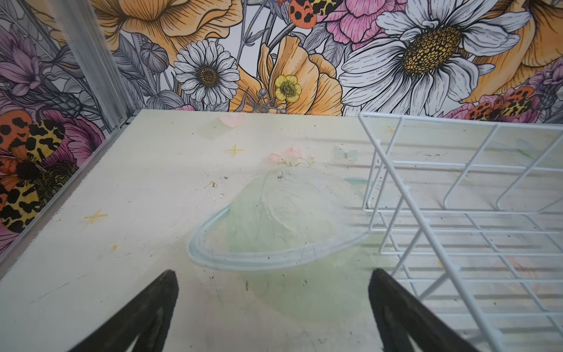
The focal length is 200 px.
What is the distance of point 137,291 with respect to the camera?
18.4cm

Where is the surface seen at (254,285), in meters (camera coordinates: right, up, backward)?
(-0.019, -0.107, -0.195)

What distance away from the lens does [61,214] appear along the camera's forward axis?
233 millimetres

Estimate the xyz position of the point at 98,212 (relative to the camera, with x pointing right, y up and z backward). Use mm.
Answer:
(-211, -49, -238)

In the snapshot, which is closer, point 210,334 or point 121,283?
point 210,334

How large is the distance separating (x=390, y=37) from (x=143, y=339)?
50.3cm

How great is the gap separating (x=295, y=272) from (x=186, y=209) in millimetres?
148

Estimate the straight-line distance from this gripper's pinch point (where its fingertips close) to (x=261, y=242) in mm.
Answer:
135

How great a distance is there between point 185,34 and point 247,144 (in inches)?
8.64

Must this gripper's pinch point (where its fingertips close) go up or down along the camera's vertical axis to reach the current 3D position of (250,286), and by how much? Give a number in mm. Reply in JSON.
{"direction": "down", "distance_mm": 56}

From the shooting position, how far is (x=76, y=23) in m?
0.317

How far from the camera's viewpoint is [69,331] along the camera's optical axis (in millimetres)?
162

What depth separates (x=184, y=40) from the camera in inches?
14.37

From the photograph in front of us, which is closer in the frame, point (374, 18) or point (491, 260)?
point (491, 260)

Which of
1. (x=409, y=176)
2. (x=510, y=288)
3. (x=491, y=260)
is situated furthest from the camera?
(x=409, y=176)

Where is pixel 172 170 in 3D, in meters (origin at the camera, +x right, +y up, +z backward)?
(-0.151, -0.002, -0.294)

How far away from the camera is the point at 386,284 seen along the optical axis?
0.280ft

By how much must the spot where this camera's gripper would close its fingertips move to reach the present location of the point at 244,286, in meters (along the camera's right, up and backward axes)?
(-0.029, -0.056, -0.099)

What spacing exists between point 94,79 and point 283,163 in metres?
0.374

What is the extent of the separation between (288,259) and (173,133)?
0.287 metres

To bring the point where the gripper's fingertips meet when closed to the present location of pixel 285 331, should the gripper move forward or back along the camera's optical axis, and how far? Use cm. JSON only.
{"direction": "forward", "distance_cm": 7.7}

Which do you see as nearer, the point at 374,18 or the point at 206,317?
the point at 206,317

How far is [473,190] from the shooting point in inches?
12.11

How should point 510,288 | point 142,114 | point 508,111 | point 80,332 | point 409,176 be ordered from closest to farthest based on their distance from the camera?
1. point 80,332
2. point 510,288
3. point 409,176
4. point 142,114
5. point 508,111

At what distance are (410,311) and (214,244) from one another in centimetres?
19.2

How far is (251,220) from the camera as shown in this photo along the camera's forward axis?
0.803ft

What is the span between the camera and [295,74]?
412 mm
